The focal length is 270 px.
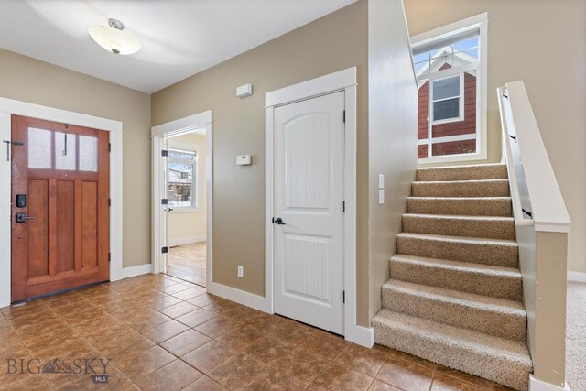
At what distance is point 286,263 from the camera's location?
2666mm

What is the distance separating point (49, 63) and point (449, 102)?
5.83 metres

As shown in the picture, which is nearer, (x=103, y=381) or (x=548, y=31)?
(x=103, y=381)

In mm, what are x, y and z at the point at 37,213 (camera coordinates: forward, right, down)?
(3143, -2954, 212)

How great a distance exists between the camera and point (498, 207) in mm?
2703

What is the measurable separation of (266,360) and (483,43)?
5.10 m

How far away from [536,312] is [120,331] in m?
3.05

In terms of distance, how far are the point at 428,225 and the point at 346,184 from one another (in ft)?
3.98

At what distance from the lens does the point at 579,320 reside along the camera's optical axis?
222 centimetres

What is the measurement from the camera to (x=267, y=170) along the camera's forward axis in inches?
109

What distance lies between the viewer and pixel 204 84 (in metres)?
3.43

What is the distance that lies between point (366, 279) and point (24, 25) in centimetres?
381

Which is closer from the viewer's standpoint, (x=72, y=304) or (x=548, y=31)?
(x=72, y=304)

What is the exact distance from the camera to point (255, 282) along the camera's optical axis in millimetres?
2900

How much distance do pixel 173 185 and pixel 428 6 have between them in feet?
20.0

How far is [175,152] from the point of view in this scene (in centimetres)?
624

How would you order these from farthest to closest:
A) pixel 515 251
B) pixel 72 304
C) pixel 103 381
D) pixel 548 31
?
1. pixel 548 31
2. pixel 72 304
3. pixel 515 251
4. pixel 103 381

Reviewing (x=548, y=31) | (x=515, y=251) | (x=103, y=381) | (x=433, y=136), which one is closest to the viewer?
(x=103, y=381)

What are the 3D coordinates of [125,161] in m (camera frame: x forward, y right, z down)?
(3.95, -2.43, -0.49)

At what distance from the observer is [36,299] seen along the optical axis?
10.2ft

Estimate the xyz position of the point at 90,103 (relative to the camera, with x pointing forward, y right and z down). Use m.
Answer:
(3.59, -2.68, -1.21)

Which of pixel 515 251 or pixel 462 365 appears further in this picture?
pixel 515 251

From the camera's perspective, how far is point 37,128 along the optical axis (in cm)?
315
